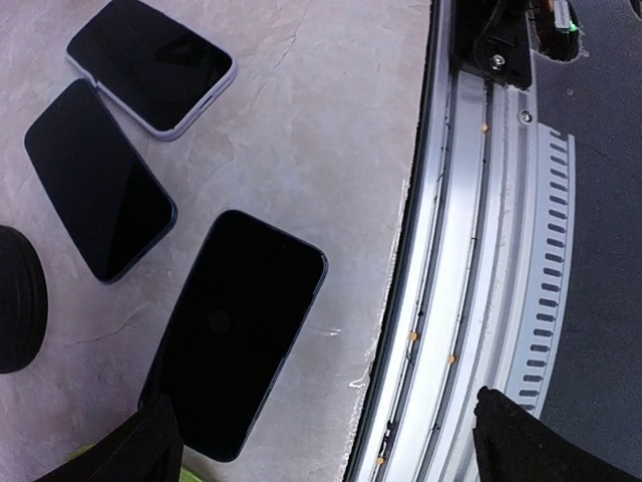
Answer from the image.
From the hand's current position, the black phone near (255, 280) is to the left.
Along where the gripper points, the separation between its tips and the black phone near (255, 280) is 11cm.
